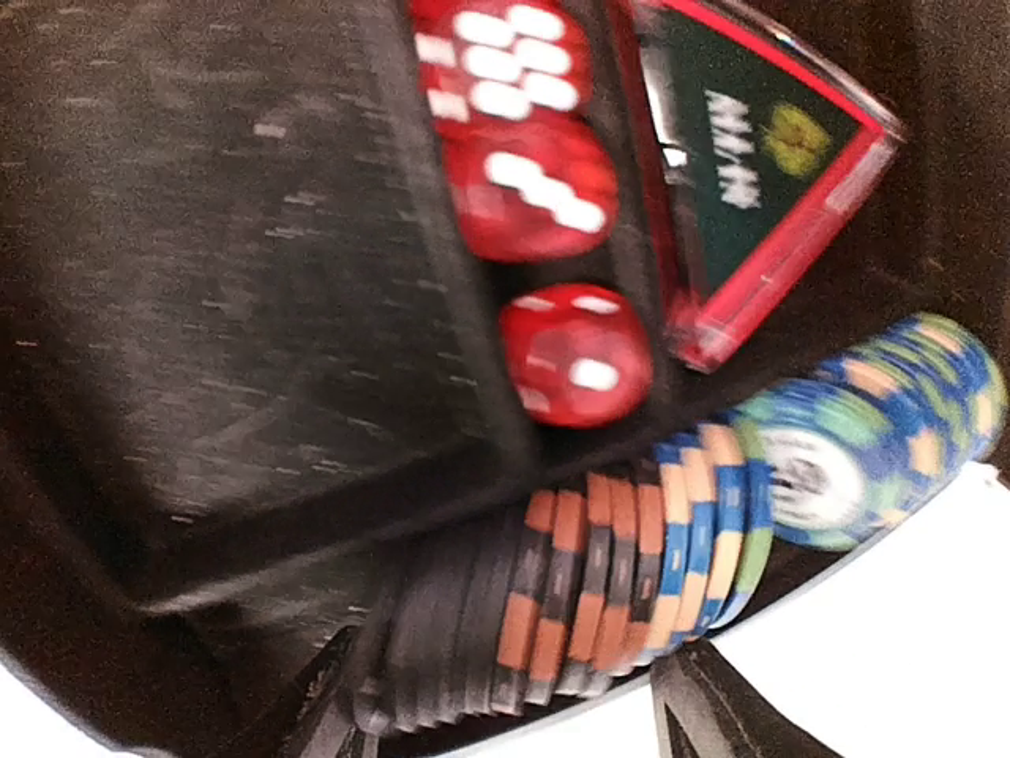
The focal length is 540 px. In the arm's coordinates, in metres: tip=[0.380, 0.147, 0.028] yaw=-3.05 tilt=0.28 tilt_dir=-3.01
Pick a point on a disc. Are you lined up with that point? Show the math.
Disc: at (527, 591)
Where the gripper would land: (492, 595)
Error right in the picture ≈ 0.000 m
Error up in the picture ≈ 0.025 m
Picture right, in the arm's axes = (cos(yaw), sin(yaw)) = (cos(-3.05), sin(-3.05)) = (-0.996, -0.091)
Picture up, in the arm's axes = (-sin(yaw), cos(yaw)) = (0.091, -0.996)
Move = error right × picture right + error up × picture up = 0.000 × (-0.996, -0.091) + 0.025 × (0.091, -0.996) = (0.002, -0.025) m
Goal = tip + move = (0.380, 0.147) + (0.002, -0.025) = (0.382, 0.122) m
Distance to move = √(0.002² + (-0.025)²) = 0.025 m
Lined up (within 0.02 m)? 0.025 ≥ 0.02, so no
